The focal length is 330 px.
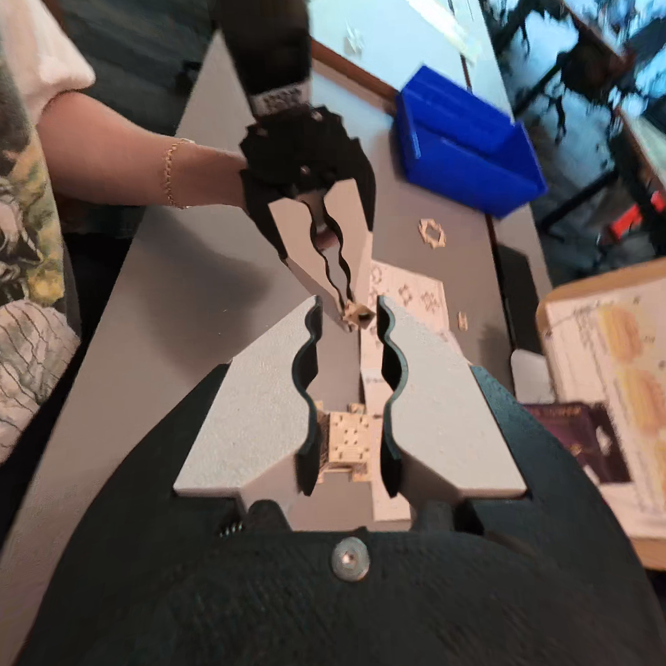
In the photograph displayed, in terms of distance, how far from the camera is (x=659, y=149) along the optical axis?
1657 millimetres

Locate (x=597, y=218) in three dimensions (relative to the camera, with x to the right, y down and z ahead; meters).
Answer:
(1.920, -0.825, 2.276)

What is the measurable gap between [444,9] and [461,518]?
1.452 meters

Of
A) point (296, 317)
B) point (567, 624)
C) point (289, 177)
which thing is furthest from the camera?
point (289, 177)

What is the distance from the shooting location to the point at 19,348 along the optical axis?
26.6 centimetres

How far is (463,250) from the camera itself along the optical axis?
2.007ft

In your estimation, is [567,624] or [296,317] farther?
[296,317]

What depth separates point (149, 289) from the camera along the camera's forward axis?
13.77 inches

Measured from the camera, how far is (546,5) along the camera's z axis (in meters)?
2.372

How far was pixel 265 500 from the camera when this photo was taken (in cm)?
6.1

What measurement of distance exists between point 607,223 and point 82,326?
3.086m

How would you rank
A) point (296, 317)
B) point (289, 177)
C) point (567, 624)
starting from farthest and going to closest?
1. point (289, 177)
2. point (296, 317)
3. point (567, 624)

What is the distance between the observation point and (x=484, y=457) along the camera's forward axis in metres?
0.068

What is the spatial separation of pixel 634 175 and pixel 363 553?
7.700 feet

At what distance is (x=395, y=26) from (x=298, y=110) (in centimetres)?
85.0

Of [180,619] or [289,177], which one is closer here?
[180,619]

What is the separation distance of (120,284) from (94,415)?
128 mm

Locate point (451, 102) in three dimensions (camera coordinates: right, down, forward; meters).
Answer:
(0.246, -0.475, 0.663)

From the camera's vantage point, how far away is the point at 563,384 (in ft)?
1.356

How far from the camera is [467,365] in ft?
0.301

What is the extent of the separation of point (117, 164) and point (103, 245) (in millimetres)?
137

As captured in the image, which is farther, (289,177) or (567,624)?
(289,177)

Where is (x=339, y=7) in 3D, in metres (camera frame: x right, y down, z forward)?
(0.018, -0.712, 0.715)
